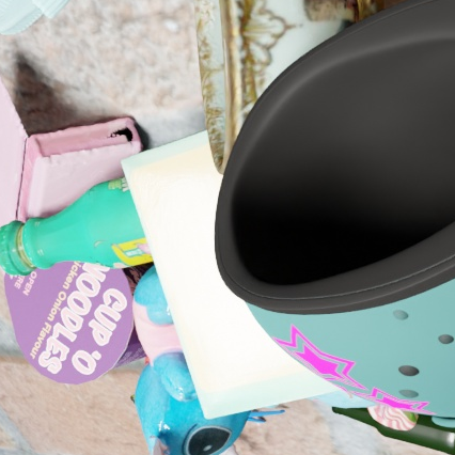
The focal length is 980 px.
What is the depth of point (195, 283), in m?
0.647
